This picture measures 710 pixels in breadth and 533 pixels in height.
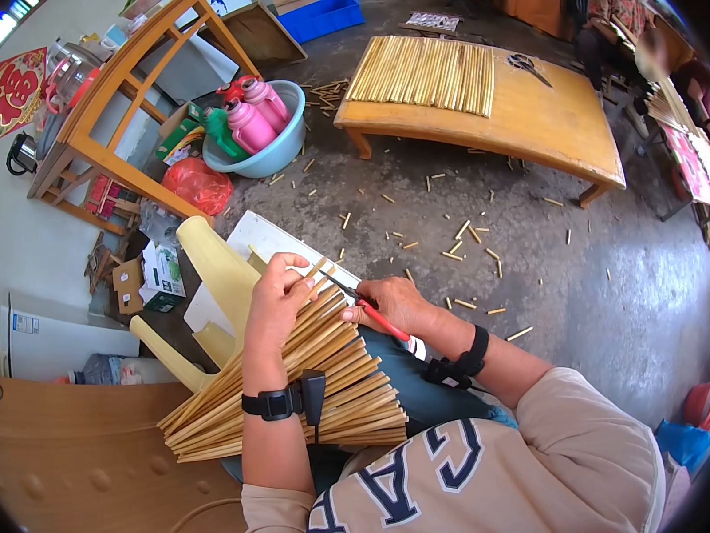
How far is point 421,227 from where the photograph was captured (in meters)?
0.86

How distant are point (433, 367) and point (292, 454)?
0.725 ft

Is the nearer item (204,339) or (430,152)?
(204,339)

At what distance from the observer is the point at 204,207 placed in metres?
1.00

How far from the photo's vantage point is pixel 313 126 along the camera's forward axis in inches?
42.11

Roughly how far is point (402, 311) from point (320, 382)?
5.18 inches

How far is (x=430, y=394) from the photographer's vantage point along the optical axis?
1.125 feet

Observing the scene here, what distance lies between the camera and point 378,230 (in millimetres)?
898

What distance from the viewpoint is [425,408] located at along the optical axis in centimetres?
33.1

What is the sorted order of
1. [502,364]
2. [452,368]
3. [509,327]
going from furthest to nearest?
[509,327] → [452,368] → [502,364]

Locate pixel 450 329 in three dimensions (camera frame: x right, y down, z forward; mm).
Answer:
(123, 80, 329)

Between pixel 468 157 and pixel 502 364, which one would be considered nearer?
pixel 502 364

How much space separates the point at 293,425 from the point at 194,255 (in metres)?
0.33

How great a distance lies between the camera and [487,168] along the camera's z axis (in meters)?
0.86

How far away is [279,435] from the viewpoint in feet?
0.84

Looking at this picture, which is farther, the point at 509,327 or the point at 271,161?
the point at 271,161

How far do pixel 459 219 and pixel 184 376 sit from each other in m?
0.86

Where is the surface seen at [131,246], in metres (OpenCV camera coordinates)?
(-1.328, -0.118, 1.224)

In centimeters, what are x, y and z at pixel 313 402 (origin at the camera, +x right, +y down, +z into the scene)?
(-4.8, 16.3, 29.6)

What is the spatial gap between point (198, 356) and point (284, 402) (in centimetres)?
87.9

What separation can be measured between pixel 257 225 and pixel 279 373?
0.54 m

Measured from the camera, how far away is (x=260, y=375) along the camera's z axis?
269mm

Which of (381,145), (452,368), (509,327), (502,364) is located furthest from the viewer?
(381,145)
